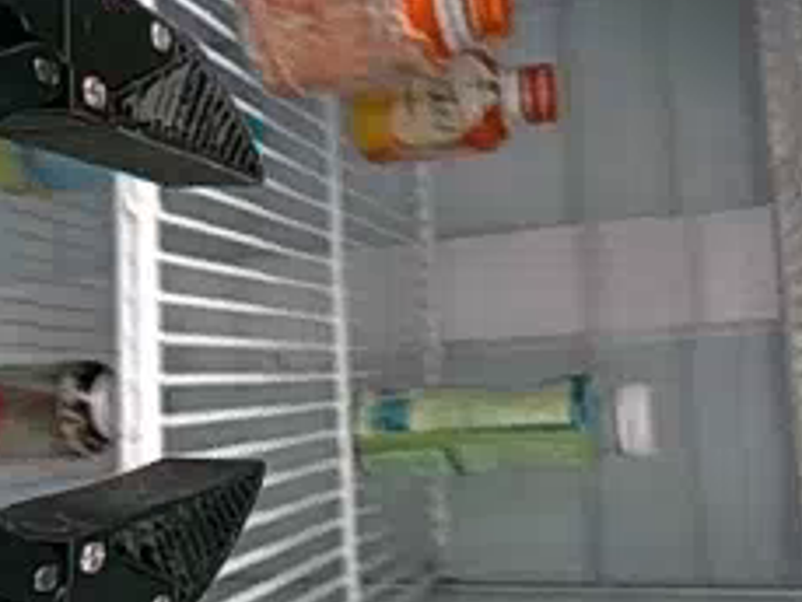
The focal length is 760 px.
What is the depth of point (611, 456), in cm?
60.0
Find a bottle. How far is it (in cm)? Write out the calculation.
Location: (432, 120)
Edges: (353, 119), (554, 91)
Size in pixels = sqrt((554 - 353)**2 + (119 - 91)**2) = 203 px
Physical size ~ 12.9 cm
Distance from the camera = focal length * physical size / size in pixels = 760 * 12.9 / 203 = 48.3 cm
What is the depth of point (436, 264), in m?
0.625
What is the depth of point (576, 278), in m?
0.597
